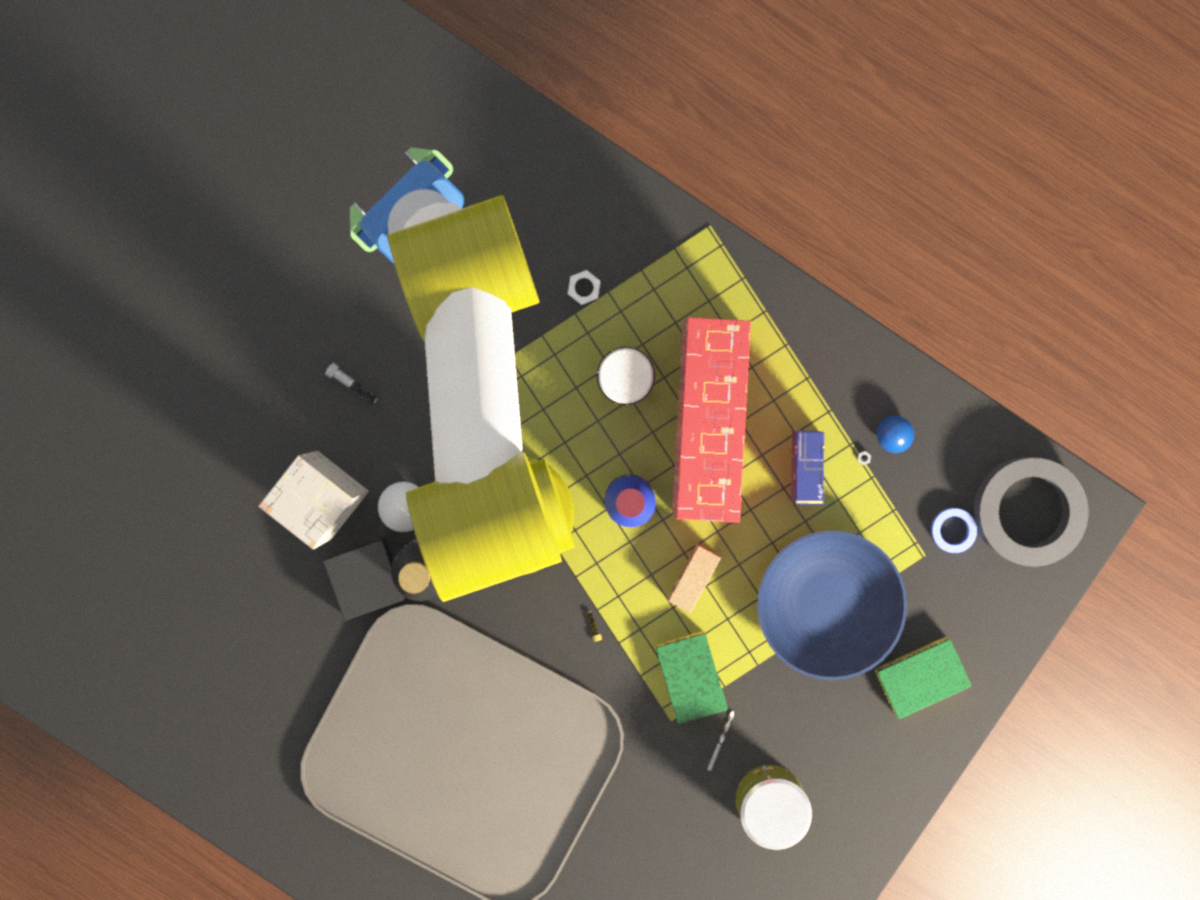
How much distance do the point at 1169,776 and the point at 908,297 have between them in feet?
2.482

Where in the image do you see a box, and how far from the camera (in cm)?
[807,467], 283.7 cm

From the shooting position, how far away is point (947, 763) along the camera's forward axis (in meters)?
2.922

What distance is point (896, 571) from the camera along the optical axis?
9.408ft

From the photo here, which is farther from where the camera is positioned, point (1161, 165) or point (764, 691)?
point (1161, 165)

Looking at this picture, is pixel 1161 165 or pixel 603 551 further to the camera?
pixel 1161 165

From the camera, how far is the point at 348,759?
2.918m

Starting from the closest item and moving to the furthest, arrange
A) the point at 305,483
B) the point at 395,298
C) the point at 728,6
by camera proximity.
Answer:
the point at 305,483
the point at 395,298
the point at 728,6

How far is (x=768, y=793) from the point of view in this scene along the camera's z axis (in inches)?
110.72

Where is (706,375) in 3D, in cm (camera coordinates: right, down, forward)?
(10.8, -7.6, 273.9)

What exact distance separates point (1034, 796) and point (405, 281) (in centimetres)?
176.5

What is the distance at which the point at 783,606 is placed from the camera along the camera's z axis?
2.905 meters

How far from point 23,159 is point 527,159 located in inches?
21.35

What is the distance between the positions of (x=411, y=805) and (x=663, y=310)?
23.62 inches

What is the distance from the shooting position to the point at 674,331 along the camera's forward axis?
9.539 ft

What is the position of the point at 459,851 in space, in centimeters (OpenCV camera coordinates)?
(-15.2, 43.4, 292.1)

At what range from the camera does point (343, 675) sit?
2919mm

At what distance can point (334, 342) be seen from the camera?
9.549 ft
